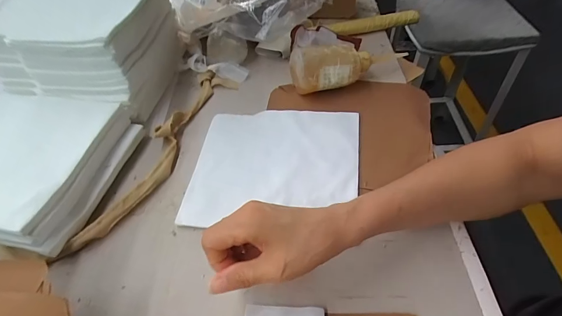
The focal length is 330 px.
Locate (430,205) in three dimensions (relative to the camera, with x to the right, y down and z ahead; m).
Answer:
(0.136, 0.043, 0.303)

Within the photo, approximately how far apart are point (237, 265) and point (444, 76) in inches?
61.22

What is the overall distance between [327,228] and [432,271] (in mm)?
130

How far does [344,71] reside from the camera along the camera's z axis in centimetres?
47.8

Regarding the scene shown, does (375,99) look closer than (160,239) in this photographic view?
No

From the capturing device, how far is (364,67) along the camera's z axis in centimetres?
50.8

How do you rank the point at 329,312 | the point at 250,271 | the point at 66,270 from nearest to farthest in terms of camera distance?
1. the point at 250,271
2. the point at 329,312
3. the point at 66,270

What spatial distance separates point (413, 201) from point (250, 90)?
328 mm

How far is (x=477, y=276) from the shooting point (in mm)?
313

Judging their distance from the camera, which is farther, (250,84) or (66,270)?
(250,84)

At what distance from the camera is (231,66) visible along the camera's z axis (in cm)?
54.8

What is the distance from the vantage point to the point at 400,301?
0.999 feet

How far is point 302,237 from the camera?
0.260 meters

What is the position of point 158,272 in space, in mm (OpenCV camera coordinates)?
(-126, 118, 344)

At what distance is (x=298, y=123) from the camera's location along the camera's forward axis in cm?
45.8

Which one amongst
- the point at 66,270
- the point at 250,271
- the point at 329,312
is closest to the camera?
the point at 250,271

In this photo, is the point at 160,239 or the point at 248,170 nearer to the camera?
the point at 160,239

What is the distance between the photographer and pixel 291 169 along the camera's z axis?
1.357 ft

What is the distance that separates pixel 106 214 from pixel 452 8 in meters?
1.093

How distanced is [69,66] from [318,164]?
360 millimetres

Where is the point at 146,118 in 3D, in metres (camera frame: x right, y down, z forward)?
(-0.204, -0.060, 0.502)

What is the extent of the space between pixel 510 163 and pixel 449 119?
137.4 centimetres

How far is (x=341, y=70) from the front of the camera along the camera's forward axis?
0.477m
